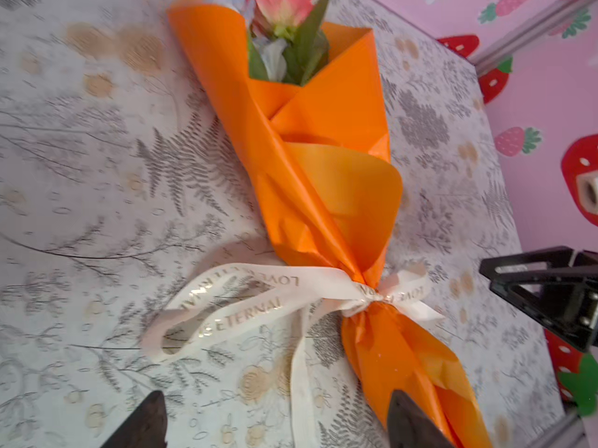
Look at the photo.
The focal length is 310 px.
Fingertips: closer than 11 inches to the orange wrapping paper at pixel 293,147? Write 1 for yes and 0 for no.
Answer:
1
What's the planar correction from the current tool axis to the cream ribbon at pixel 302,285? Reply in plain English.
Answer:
It's 0.9 inches to the right and 2.8 inches down.
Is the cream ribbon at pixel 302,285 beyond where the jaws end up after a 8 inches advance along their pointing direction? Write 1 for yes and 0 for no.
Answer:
0
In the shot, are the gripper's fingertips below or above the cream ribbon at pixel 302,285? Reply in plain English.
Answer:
In the shot, the gripper's fingertips are below the cream ribbon at pixel 302,285.
